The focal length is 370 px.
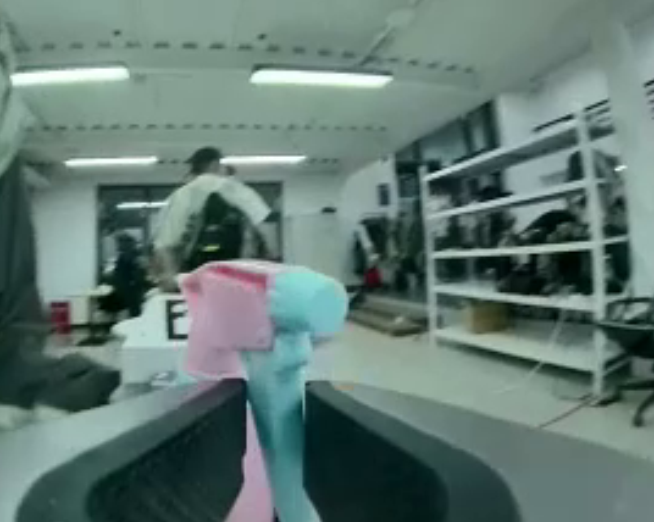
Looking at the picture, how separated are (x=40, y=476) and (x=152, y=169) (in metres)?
5.153

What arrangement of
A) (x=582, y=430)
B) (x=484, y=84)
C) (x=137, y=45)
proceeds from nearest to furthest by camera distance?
1. (x=582, y=430)
2. (x=137, y=45)
3. (x=484, y=84)

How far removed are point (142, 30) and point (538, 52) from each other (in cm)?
362.6

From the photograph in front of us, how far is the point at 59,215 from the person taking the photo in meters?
4.129

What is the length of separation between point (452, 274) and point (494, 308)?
0.689m

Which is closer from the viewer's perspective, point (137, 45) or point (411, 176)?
point (137, 45)

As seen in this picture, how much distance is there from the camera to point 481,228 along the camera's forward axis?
3.703m

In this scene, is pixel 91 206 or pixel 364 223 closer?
pixel 91 206

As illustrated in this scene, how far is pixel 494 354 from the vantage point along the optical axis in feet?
11.321

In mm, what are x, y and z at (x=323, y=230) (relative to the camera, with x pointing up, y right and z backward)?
(441, -47, -5392)

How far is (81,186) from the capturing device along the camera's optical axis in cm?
418.5

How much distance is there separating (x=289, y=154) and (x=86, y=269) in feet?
10.359

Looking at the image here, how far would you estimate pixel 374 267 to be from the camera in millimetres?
5567

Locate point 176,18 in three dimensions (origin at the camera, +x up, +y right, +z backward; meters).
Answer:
(1.759, -1.059, -2.174)

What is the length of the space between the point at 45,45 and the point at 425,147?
4492mm

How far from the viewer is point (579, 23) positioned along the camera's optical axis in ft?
8.427

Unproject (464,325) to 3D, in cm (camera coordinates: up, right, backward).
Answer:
(-68.9, 143.9, -386.9)

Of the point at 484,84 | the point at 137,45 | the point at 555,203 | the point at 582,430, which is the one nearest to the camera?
the point at 582,430

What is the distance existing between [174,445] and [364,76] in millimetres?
3212

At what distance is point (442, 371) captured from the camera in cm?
327.6

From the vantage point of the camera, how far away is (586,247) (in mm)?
2439

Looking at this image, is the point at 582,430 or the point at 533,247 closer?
the point at 582,430

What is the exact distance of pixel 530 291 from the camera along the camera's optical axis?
3071 mm
